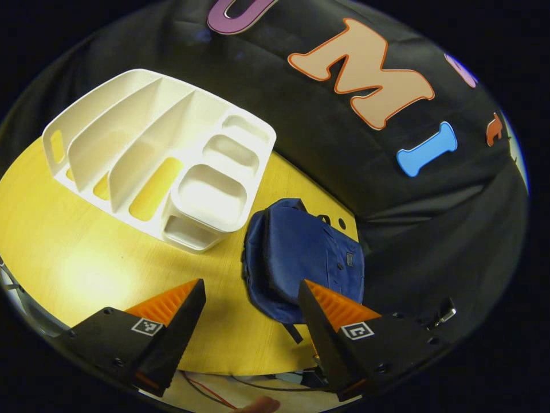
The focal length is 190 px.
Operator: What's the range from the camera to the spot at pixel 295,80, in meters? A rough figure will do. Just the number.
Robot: 0.37
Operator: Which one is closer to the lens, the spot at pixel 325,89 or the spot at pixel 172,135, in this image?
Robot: spot at pixel 172,135
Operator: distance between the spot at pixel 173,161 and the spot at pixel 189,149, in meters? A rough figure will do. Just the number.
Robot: 0.05
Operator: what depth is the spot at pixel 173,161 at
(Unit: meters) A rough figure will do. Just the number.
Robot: 0.37
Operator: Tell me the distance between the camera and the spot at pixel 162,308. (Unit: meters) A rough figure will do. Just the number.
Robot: 0.08
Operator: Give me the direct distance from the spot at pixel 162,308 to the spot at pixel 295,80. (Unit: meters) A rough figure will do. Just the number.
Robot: 0.55
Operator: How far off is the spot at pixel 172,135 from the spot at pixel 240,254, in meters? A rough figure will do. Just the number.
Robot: 0.33
